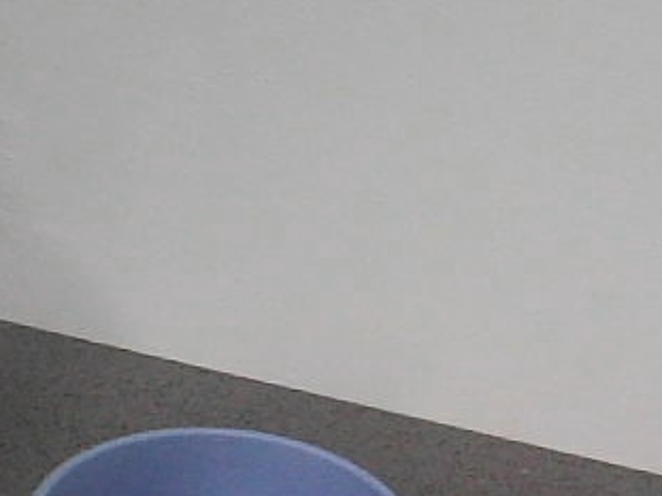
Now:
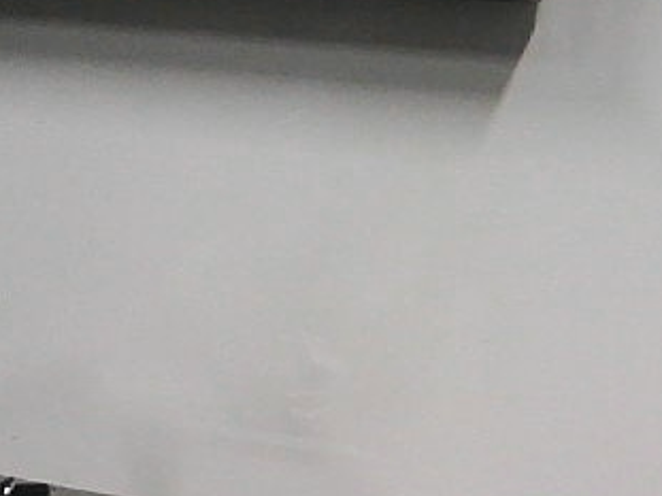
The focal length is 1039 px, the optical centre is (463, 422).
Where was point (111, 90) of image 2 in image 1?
out of view
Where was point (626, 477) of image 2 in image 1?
[371, 282]
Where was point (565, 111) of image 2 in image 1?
out of view
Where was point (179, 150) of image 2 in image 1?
out of view
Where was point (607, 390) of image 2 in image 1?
[353, 179]
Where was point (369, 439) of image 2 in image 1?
[63, 212]
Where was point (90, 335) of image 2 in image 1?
out of view
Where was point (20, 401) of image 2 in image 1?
out of view
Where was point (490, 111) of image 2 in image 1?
out of view
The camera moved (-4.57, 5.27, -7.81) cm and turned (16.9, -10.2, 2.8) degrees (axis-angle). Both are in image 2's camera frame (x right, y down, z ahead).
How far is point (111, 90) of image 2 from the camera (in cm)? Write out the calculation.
Same point in image 1: out of view, so can't triangulate
Depth by eye ≈ 62.9 cm
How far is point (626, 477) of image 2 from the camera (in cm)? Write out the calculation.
Same point in image 1: (371, 282)
Lens distortion: small
Without the rotation = (371, 282) rotated by (-16.9, 10.2, -2.8) degrees = (559, 592)
Disparity in y = 592 − 477 = 115 px
Pixels from centre = 592 − 422 = 170 px
Depth = (focal length × move down − pixels from centre × move ahead) / disparity = (1039 × 5.27 − 170 × (-7.81)) / 115 = (5475.53 − (-1327.7)) / 115 = 6803.23 / 115 = 59.2 cm
